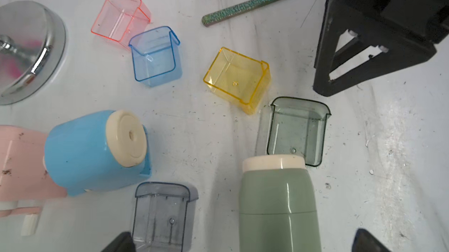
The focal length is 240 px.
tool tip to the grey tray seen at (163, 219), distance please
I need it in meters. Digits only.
0.173

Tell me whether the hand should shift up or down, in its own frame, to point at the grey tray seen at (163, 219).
down

